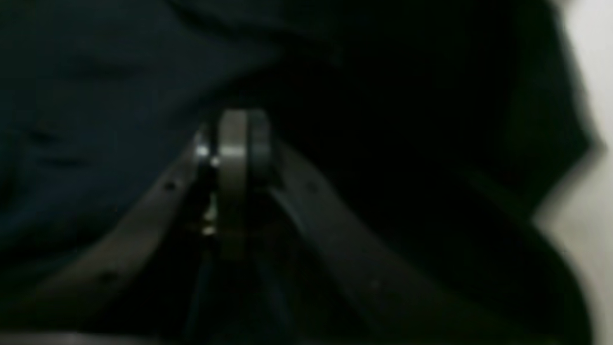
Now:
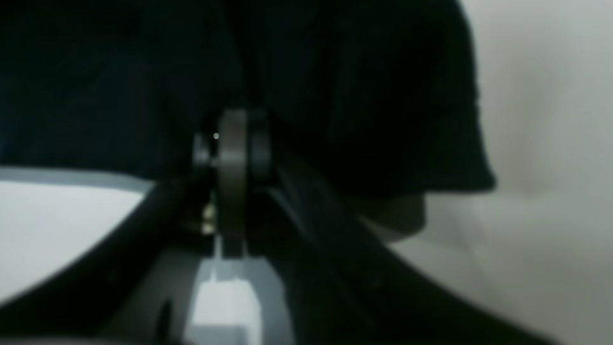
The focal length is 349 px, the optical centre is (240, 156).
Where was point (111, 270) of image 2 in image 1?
on the gripper
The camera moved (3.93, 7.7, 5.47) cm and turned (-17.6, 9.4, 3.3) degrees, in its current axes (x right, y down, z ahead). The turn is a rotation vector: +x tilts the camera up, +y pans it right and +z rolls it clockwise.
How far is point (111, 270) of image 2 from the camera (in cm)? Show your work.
Same point in image 1: it moves with the camera, so can't triangulate
Estimated depth ≈ 5.9 cm
